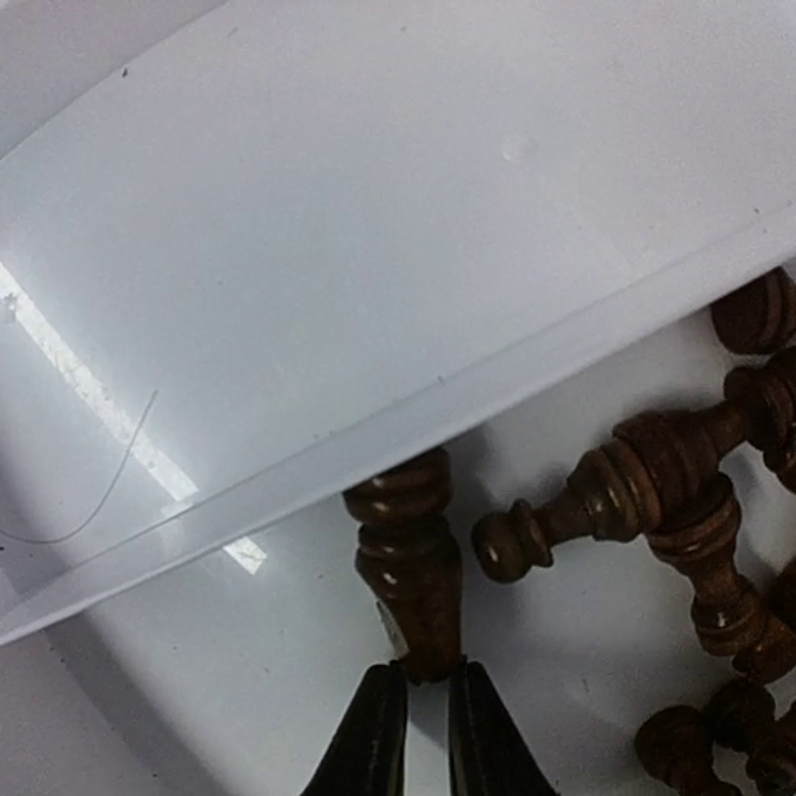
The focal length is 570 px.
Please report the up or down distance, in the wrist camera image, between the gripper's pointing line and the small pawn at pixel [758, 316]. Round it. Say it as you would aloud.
Up: seven centimetres.

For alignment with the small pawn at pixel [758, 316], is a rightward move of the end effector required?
Yep.

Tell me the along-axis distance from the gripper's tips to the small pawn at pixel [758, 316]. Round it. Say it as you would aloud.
One centimetre.

